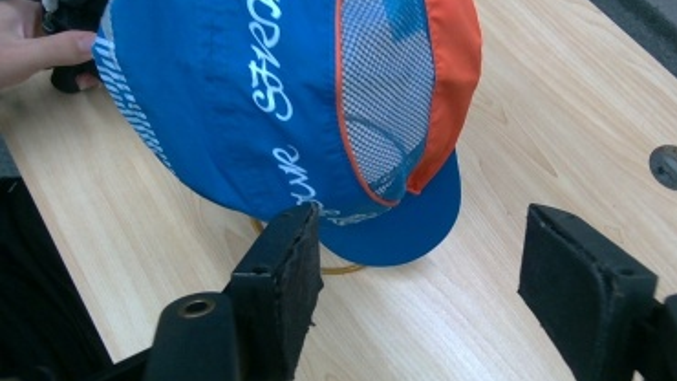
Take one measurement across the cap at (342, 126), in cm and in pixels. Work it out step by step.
Physical size ≈ 15.2 cm
Opposite edges: (134, 126), (462, 126)
Size in pixels = 462 − 134 = 328 px
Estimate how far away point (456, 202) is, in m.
0.26
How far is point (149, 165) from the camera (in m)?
0.37
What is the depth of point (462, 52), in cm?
17.3
